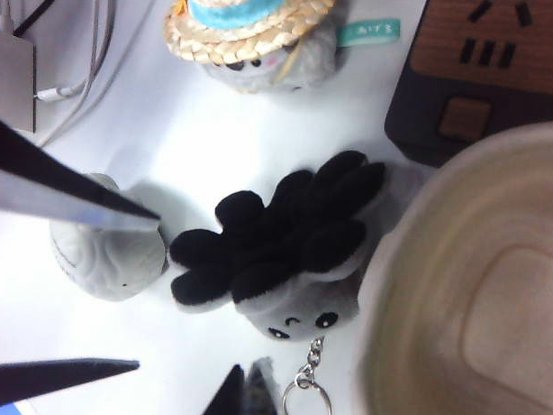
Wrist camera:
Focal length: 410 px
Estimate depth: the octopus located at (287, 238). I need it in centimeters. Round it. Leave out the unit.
15
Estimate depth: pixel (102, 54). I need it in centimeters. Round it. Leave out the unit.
27
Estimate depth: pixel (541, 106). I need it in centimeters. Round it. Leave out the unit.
13
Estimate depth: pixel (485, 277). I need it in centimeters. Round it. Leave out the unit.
15
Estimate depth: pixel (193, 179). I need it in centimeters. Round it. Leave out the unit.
24
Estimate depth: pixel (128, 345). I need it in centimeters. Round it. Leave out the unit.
25
